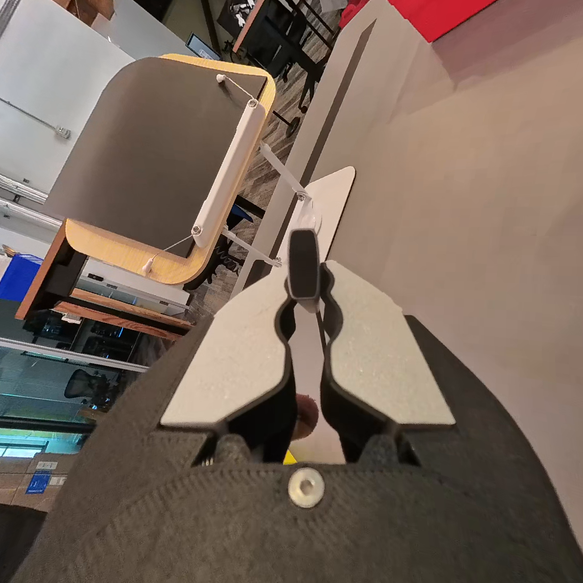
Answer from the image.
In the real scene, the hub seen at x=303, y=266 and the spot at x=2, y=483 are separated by 4.035 meters, point to point.
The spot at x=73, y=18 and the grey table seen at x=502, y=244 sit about 5.552 meters from each other.
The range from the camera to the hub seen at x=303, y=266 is 0.089 meters.
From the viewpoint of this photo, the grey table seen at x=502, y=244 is 0.224 meters away.
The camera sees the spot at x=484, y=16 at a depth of 0.334 meters.
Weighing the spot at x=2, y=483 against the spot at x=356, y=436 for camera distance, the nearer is the spot at x=356, y=436.
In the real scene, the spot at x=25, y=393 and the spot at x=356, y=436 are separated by 6.297 meters, point to point.
